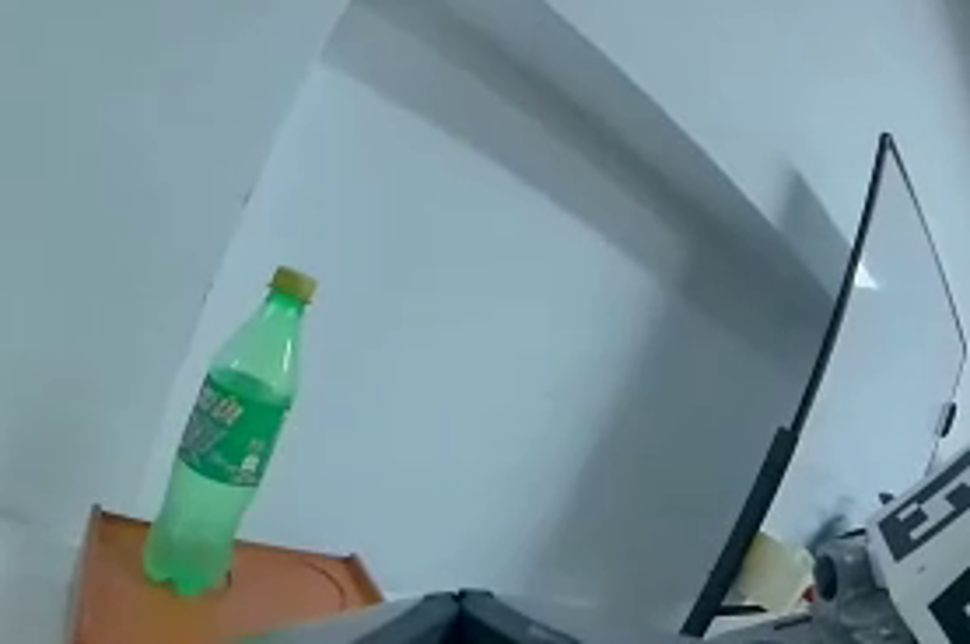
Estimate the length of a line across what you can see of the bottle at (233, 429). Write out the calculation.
Real span: about 5.8 cm
Endpoints: (191, 414), (274, 444)
Apparent span = sqrt((274 - 191)^2 + (444 - 414)^2) = 88 px
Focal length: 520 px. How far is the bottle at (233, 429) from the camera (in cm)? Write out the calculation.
Distance from the camera = focal length * real span / apparent span = 520 * 5.8 / 88 = 34.3 cm
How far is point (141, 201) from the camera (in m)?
0.401
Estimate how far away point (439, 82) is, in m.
0.681
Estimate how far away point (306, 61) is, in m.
0.436
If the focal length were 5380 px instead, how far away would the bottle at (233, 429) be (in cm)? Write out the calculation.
Distance from the camera = focal length * real span / apparent span = 5380 * 5.8 / 88 = 354.6 cm
